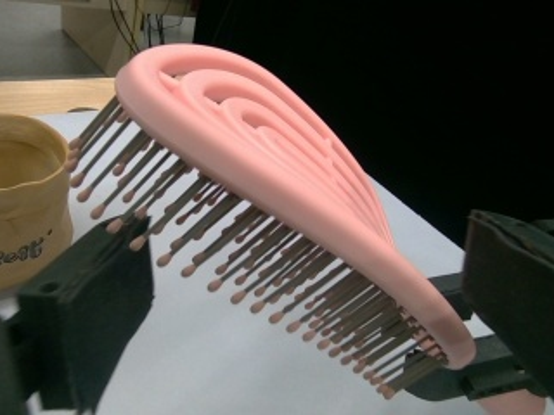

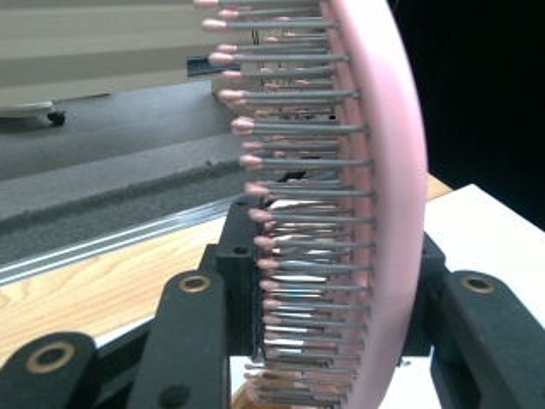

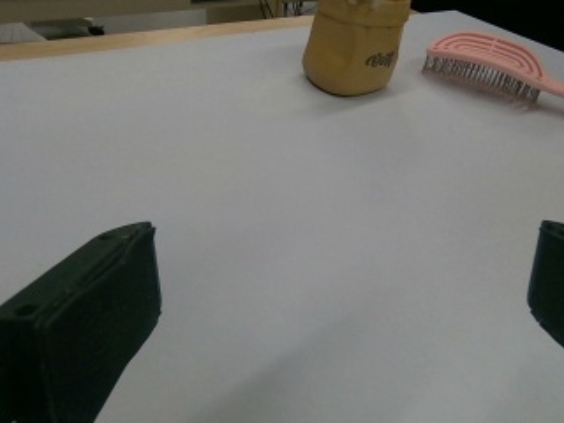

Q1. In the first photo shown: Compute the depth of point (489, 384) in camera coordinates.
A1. 0.13 m

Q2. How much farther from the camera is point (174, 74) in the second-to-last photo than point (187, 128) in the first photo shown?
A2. 1.21 m

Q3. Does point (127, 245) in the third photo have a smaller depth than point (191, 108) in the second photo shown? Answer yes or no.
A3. Yes

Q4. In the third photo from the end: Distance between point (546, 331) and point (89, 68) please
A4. 1.87 m

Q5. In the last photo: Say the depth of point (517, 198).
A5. 0.25 m

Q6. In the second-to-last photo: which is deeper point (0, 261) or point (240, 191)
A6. Point (240, 191)

